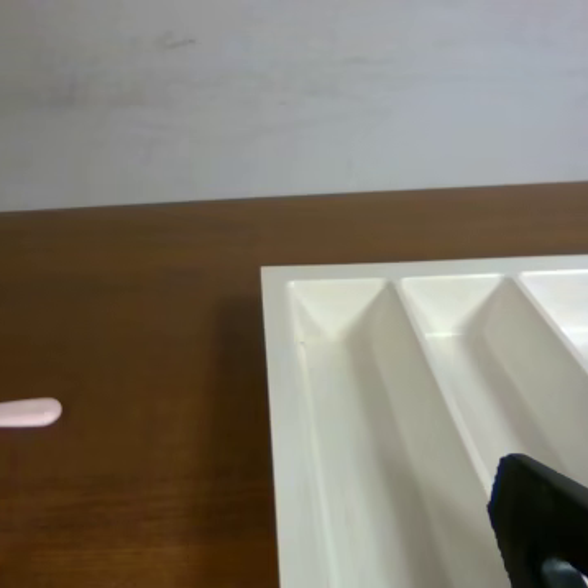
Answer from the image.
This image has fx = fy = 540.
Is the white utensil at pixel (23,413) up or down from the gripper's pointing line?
down
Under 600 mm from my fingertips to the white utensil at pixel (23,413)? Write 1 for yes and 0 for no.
1
